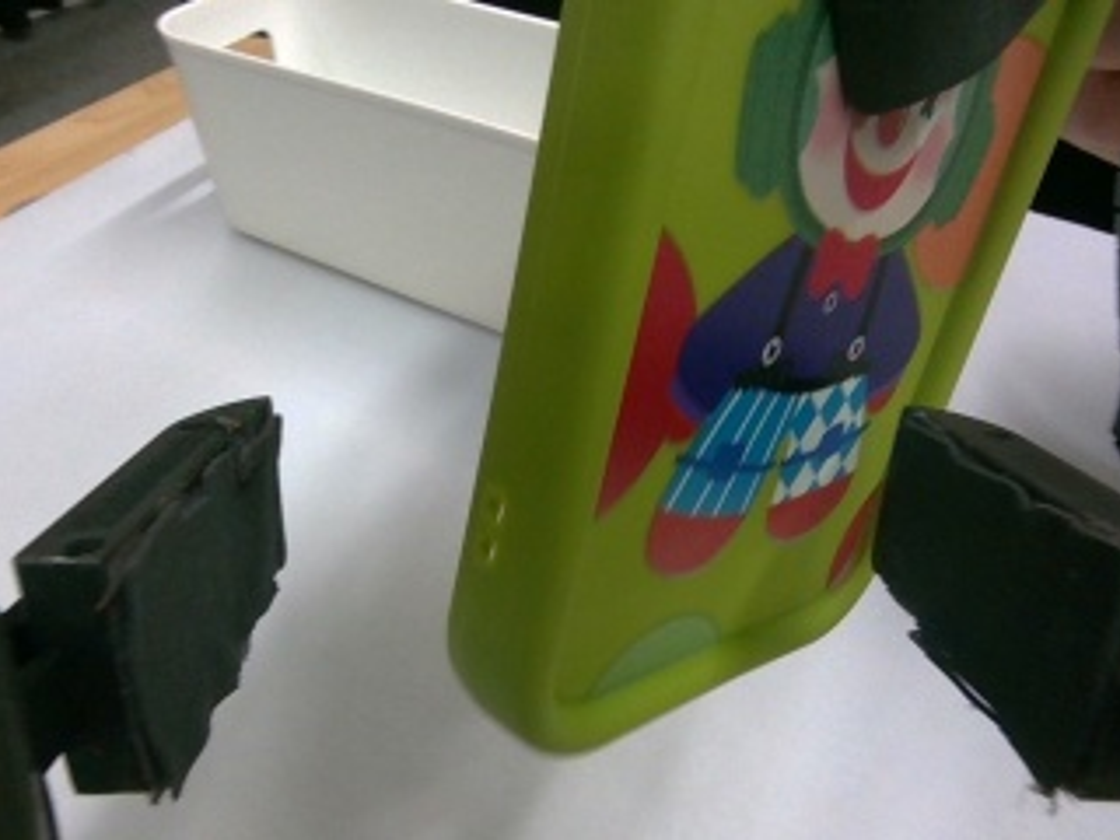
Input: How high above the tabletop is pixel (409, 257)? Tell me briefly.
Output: It's 2.7 cm up.
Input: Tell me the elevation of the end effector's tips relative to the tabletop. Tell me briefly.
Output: I'd estimate 12.6 cm.
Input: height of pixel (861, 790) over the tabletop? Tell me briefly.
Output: Its height is 0.0 cm.
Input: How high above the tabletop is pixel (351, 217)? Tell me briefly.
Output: Its height is 3.8 cm.
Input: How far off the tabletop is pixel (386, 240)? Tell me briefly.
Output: It's 3.2 cm up.
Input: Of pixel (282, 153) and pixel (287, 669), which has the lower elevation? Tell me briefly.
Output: Pixel (287, 669) is lower.
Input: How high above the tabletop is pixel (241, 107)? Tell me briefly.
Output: It's 7.4 cm up.
